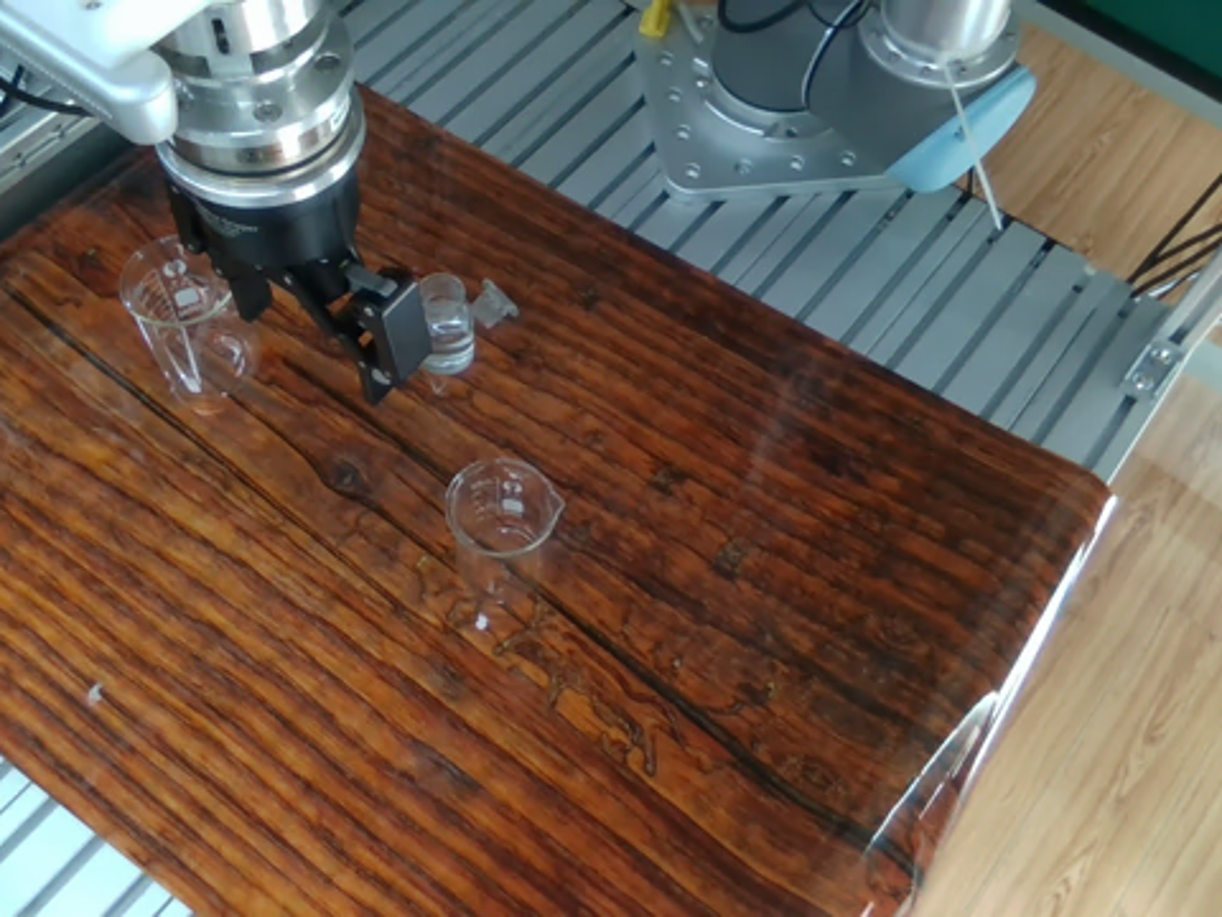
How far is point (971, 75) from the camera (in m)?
0.822
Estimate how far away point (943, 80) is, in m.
0.824
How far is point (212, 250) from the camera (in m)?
0.623
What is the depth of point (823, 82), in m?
0.908
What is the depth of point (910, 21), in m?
0.803
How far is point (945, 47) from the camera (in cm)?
80.5
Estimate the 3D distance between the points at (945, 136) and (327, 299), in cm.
51.3
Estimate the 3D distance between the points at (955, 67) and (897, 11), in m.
0.058
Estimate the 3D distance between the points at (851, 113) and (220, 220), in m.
0.566
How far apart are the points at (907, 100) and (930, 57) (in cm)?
3.8
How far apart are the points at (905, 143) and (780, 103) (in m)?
0.141
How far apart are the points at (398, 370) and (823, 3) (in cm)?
52.6
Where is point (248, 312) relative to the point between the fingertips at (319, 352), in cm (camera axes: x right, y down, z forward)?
-4.0, -2.3, 0.2
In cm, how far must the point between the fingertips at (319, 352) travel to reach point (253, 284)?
5.1
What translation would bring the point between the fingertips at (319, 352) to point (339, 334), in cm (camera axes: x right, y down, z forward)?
2.4, -0.2, -7.3
